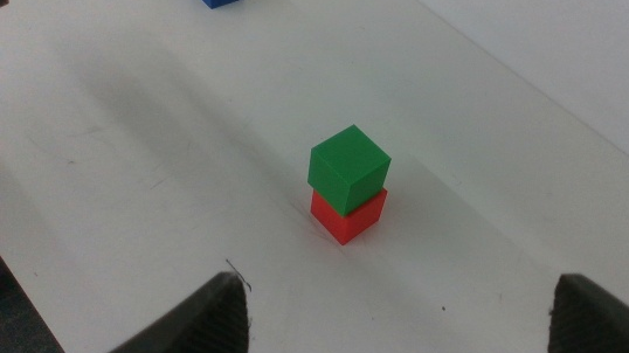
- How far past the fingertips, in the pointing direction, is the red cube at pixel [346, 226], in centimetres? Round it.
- The red cube at pixel [346, 226]: 34 cm.
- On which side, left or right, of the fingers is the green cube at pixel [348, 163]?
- Easy: left.
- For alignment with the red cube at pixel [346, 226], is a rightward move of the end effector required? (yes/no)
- No
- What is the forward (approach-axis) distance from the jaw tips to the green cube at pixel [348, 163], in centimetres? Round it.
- 32 cm or so.
